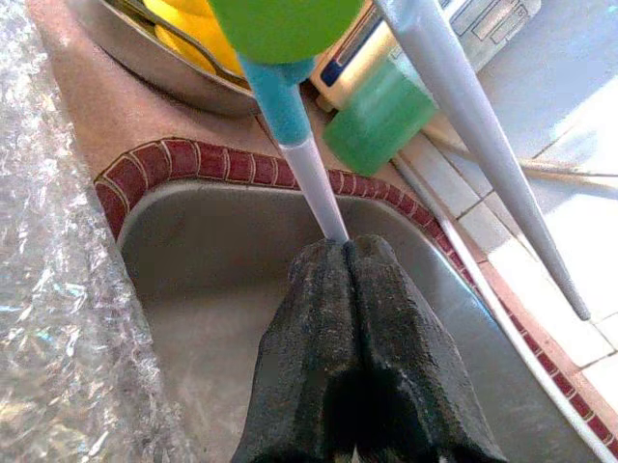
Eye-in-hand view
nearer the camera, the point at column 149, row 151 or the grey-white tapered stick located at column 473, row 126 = The grey-white tapered stick located at column 473, row 126.
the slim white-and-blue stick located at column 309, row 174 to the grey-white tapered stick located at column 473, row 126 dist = 0.031 metres.
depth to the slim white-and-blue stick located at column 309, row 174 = 0.077 metres.
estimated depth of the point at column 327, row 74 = 0.340 metres.
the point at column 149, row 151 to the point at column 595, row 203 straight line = 0.401 metres.
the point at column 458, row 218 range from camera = 0.449 metres.
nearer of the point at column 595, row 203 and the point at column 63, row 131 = The point at column 63, row 131.
